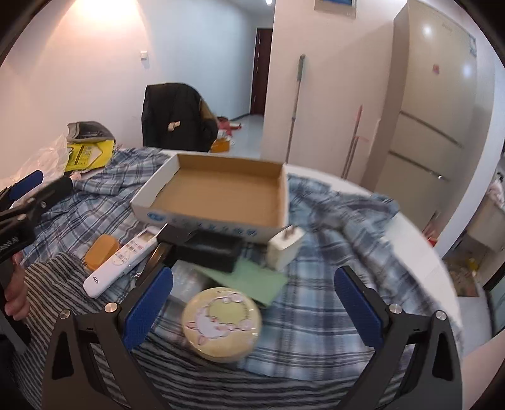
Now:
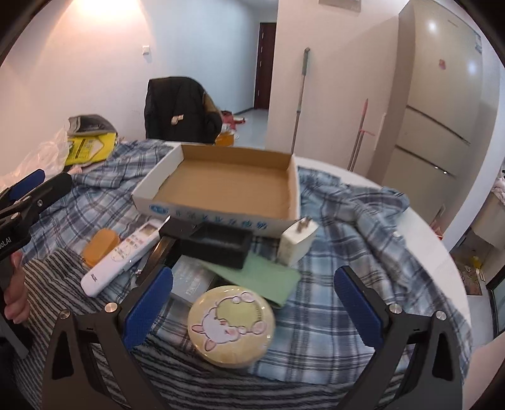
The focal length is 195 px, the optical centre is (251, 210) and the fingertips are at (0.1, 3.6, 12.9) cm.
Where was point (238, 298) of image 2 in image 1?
[228, 298]
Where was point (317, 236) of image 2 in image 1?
[304, 242]
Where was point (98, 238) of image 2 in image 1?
[98, 243]
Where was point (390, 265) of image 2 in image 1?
[376, 269]
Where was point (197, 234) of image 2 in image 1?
[191, 240]
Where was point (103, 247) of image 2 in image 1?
[104, 252]
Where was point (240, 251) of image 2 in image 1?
[231, 256]
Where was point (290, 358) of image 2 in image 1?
[276, 355]
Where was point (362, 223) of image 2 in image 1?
[348, 230]
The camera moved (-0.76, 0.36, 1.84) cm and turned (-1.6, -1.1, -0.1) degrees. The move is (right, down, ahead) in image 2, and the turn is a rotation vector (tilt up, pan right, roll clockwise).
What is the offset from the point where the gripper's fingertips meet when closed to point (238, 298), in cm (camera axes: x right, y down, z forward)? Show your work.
Same point in image 1: (228, 298)
Lens distortion: small
Corrected for the turn = (228, 298) rotated by (1.6, 1.1, 0.1) degrees = (232, 291)
Disparity in y = 291 − 298 = -7 px, too small to triangulate
Depth by eye ≈ 14.7 cm
Right of the camera ≈ -1.1 cm
Down from the camera ≈ 7.2 cm
From the fingertips = (right, down, depth) − fingertips = (-1.1, 7.2, 14.7) − (0.1, 3.6, 12.9) = (-1.2, 3.6, 1.8) cm
Is that point where the fingertips would close? no
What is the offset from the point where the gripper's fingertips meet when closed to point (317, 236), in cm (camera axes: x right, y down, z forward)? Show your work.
Same point in image 1: (304, 242)
Lens distortion: small
Corrected for the turn = (304, 242) rotated by (1.6, 1.1, 0.1) degrees = (308, 237)
Disparity in x = 308 − 317 = -9 px, too small to triangulate
Depth by eye ≈ 26.4 cm
Right of the camera ≈ 9.3 cm
Down from the camera ≈ 3.7 cm
From the fingertips = (right, down, depth) − fingertips = (9.3, 3.7, 26.4) − (0.1, 3.6, 12.9) = (9.2, 0.1, 13.5) cm
Is that point where the fingertips would close? no
